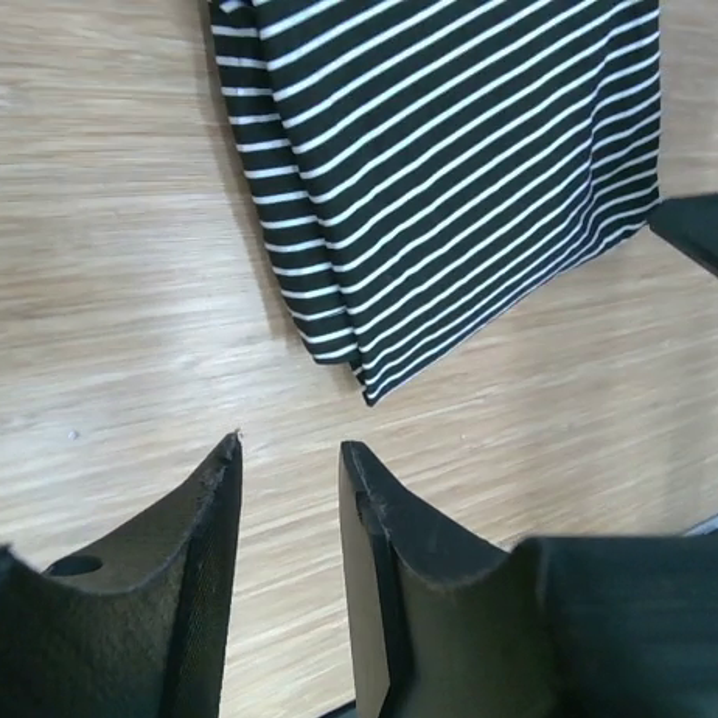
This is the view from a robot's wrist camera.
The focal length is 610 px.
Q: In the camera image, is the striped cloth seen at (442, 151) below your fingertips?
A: no
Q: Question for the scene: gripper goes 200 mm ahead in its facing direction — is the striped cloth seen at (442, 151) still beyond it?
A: no
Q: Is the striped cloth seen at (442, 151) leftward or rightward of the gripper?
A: right
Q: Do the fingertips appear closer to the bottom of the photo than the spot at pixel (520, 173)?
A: yes
